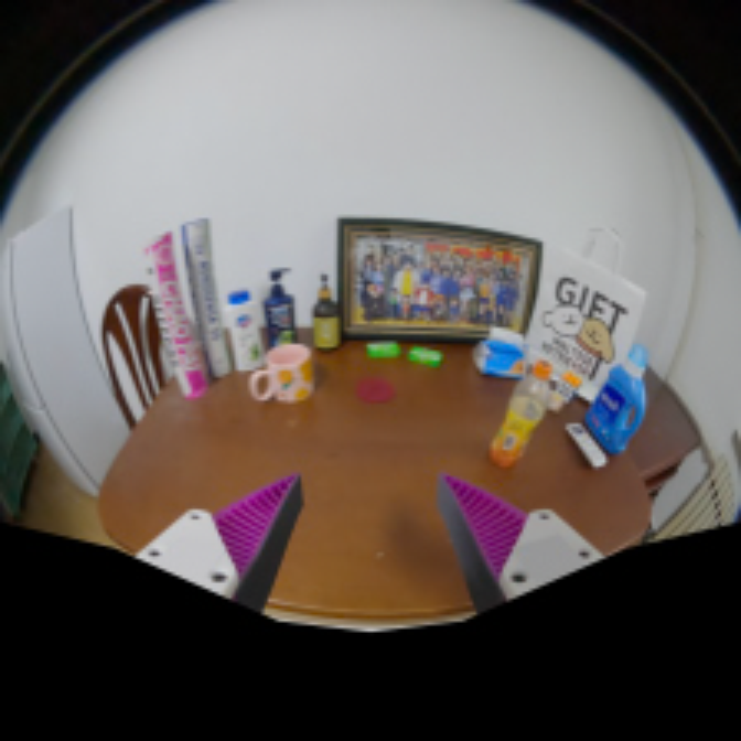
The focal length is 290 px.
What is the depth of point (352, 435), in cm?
54.1
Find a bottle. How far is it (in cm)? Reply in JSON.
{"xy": [527, 401], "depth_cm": 38.7}
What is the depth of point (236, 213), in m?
0.716
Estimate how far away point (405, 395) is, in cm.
64.8
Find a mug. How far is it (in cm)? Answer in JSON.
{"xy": [289, 375], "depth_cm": 56.9}
